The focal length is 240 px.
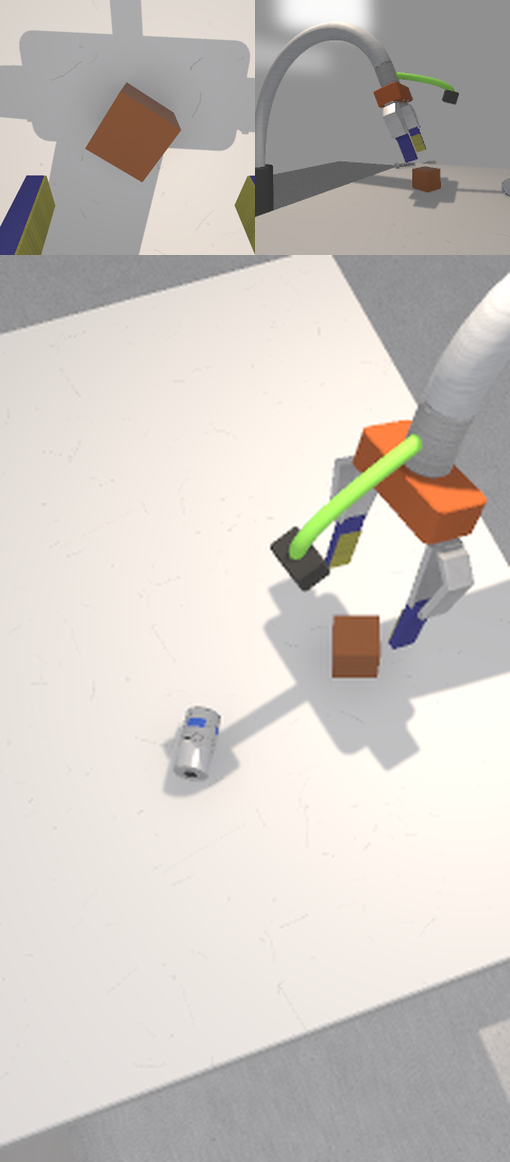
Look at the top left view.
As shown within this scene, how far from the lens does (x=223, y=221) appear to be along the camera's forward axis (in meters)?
0.211

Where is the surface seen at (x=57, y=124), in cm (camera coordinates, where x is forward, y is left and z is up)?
(19.6, 5.7, 0.3)

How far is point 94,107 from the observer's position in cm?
18.9

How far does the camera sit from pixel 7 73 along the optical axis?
18.6cm

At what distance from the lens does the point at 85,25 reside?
171mm

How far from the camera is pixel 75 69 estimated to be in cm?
18.1

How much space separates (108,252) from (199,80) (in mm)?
182

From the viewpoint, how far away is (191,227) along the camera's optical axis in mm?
216

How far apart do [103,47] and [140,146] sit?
7.9cm

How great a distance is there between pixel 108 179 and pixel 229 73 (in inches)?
5.09

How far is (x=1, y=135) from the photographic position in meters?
0.203

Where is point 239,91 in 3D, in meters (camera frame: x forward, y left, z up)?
(0.176, -0.084, 0.027)

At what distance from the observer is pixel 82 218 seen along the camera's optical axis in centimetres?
22.2

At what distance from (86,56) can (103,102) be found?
1.43 inches

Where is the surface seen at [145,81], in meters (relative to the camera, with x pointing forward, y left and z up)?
(0.179, -0.014, 0.035)

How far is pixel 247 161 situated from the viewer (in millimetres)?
192
